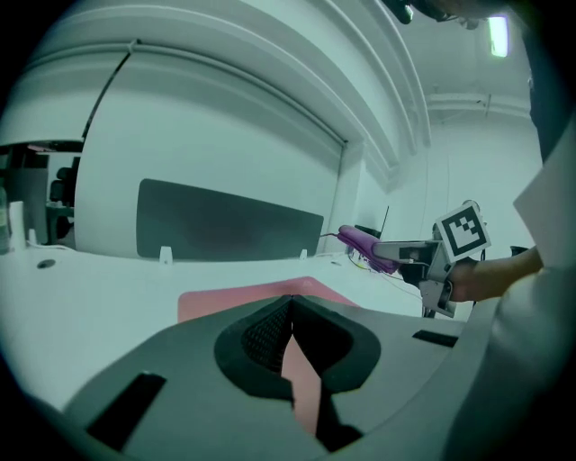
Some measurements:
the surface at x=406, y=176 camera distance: 60 inches
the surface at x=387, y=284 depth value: 22 inches
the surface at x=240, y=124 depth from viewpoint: 24 inches
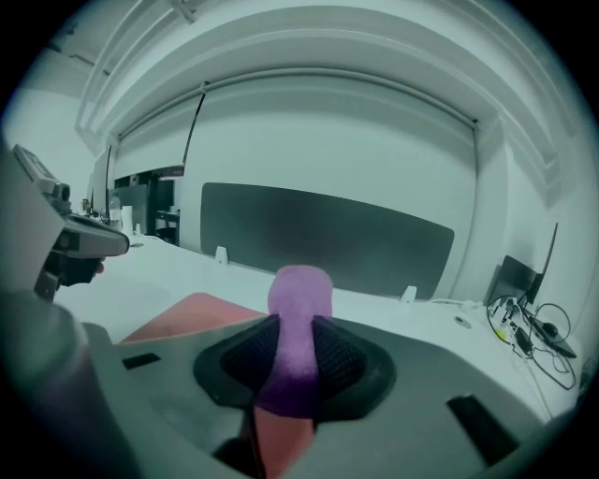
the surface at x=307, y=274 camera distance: 5 inches
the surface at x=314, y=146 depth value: 22 inches
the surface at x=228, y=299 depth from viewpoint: 11 inches
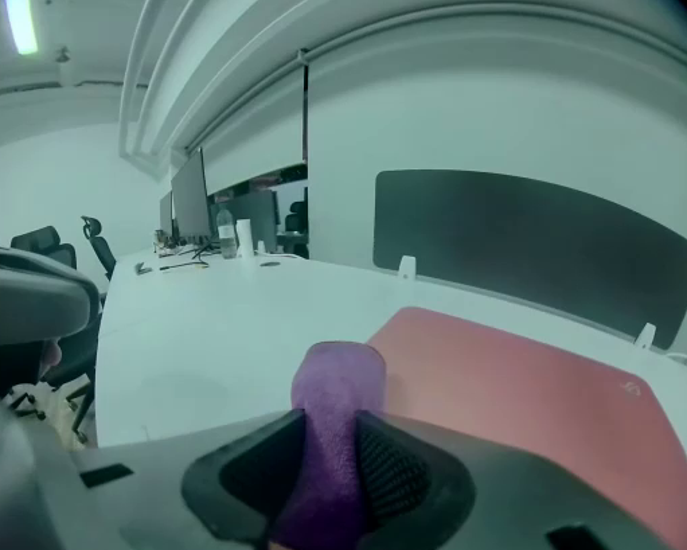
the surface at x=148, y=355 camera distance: 7 inches
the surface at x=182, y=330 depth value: 10 inches
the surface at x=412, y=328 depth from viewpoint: 10 inches
